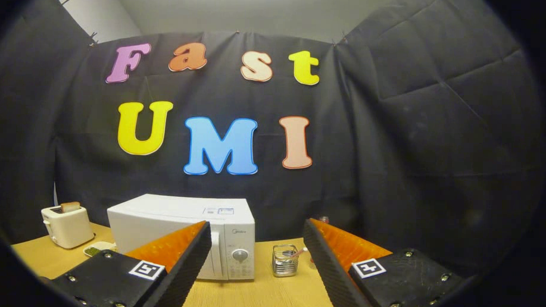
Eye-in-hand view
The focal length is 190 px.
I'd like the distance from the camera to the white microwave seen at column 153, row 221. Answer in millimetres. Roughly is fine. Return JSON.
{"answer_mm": 375}

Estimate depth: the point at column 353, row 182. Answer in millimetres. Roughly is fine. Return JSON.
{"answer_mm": 872}

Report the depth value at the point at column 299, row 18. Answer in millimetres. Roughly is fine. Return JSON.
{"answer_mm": 1633}

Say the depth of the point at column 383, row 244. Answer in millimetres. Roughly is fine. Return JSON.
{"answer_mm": 598}

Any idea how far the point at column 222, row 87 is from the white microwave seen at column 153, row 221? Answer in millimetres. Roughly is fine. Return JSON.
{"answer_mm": 784}

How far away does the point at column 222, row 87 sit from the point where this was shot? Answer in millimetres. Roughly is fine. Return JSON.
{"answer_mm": 912}

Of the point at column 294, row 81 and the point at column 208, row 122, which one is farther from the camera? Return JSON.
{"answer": "point at column 294, row 81"}

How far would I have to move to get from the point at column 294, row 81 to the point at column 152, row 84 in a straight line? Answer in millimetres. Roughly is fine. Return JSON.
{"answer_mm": 779}

